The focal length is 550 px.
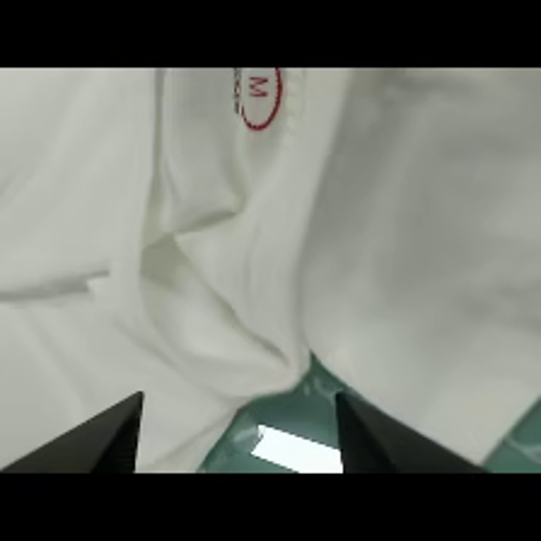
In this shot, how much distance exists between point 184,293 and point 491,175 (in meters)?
0.15

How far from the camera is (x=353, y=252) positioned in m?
0.19

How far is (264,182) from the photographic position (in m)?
0.21

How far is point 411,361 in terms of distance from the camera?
183mm

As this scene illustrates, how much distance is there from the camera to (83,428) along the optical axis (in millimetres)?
159

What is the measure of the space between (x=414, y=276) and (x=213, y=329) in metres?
0.10

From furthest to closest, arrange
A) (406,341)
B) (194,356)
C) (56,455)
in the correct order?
(194,356) → (406,341) → (56,455)

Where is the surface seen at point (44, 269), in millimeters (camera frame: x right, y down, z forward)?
(-113, -19, 329)

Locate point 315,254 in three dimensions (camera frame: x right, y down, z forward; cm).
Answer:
(2.9, -1.7, 20.0)

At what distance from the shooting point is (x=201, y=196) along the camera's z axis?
231 millimetres

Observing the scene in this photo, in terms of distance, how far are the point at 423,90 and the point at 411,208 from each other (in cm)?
3.4

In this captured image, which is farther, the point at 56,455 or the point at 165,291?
the point at 165,291

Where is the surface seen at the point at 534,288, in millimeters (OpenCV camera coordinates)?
(81, -3, 150)

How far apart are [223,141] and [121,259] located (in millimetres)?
91

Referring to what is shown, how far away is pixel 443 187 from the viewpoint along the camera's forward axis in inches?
6.34

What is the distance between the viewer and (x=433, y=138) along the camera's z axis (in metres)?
0.16

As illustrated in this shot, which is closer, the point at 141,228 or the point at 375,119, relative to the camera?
the point at 375,119

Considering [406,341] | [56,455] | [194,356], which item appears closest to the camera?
[56,455]

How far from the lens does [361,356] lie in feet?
0.65

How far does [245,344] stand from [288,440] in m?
0.04

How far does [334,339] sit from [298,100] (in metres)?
0.09

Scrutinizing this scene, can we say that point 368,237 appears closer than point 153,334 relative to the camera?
Yes

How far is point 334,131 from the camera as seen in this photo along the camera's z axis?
0.18 m
